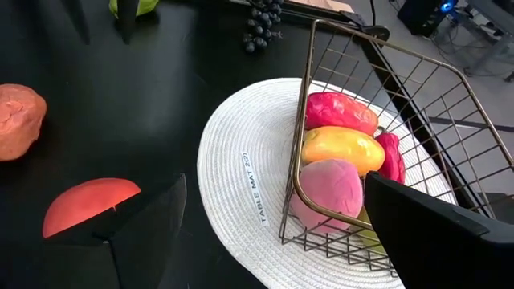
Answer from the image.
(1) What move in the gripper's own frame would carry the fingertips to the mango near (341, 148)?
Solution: right by 93 mm / down by 62 mm / forward by 198 mm
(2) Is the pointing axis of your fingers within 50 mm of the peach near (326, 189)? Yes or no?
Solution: no
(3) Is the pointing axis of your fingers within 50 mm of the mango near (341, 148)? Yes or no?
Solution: no
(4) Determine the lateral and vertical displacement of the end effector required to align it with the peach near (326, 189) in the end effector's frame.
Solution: right by 57 mm / down by 73 mm
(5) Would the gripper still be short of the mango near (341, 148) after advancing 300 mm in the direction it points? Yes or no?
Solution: no
